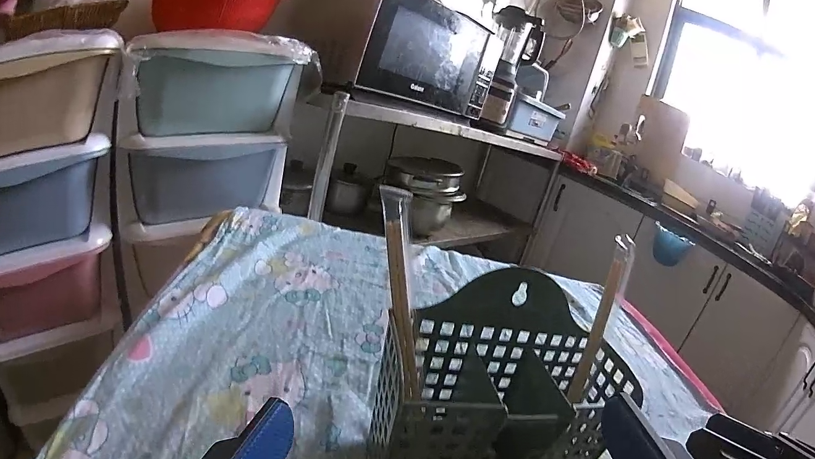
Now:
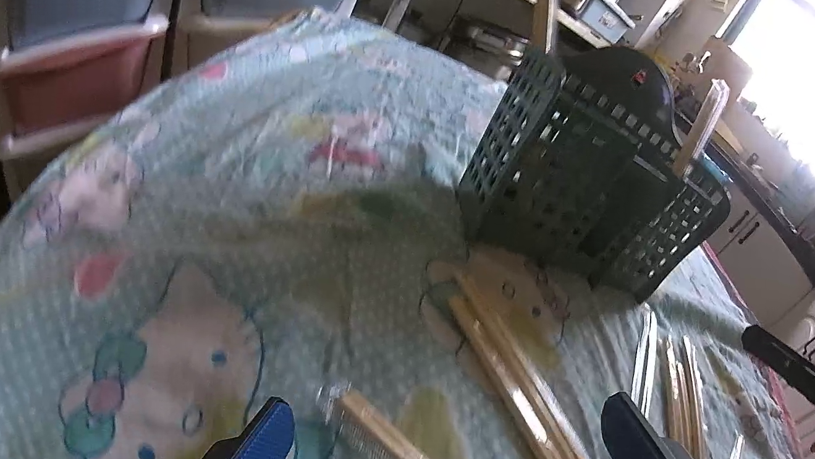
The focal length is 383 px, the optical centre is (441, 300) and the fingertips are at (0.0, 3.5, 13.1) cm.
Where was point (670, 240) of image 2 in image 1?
[581, 447]
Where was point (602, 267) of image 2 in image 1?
out of view
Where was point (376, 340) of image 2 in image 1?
out of view
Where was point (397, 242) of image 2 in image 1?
out of view
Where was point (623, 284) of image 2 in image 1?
out of view
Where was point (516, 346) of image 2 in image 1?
out of view
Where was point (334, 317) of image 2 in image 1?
out of view
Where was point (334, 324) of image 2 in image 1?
out of view
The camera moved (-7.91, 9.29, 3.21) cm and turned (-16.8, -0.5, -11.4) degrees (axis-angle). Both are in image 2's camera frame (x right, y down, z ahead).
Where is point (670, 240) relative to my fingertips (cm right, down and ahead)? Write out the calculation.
In image 1: (581, 447)
Lens distortion: too large to triangulate
Estimated depth ≈ 24.1 cm
Right of the camera ≈ 16.8 cm
Down from the camera ≈ -4.4 cm
From the fingertips = (right, down, depth) - fingertips = (16.8, -4.4, 24.1) - (0.0, 3.5, 13.1) = (16.8, -7.9, 11.0) cm
Between the fingers? no
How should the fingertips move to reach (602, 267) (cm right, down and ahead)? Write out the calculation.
In image 1: out of view, so can't triangulate
Estimated depth ≈ 25.8 cm
Right of the camera ≈ 11.7 cm
Down from the camera ≈ -2.4 cm
From the fingertips = (right, down, depth) - fingertips = (11.7, -2.4, 25.8) - (0.0, 3.5, 13.1) = (11.7, -5.9, 12.7) cm
Between the fingers? no
